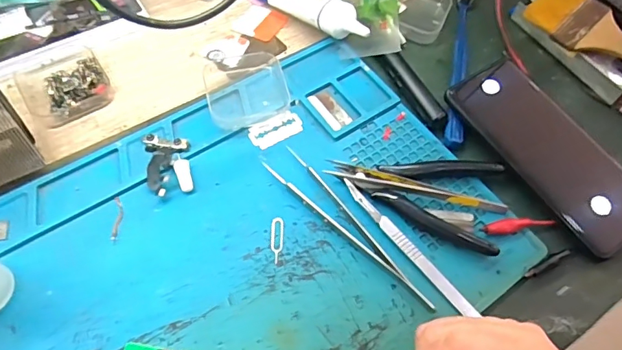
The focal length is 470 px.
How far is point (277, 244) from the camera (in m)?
0.318
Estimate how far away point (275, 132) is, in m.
0.363
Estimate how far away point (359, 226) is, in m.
0.319
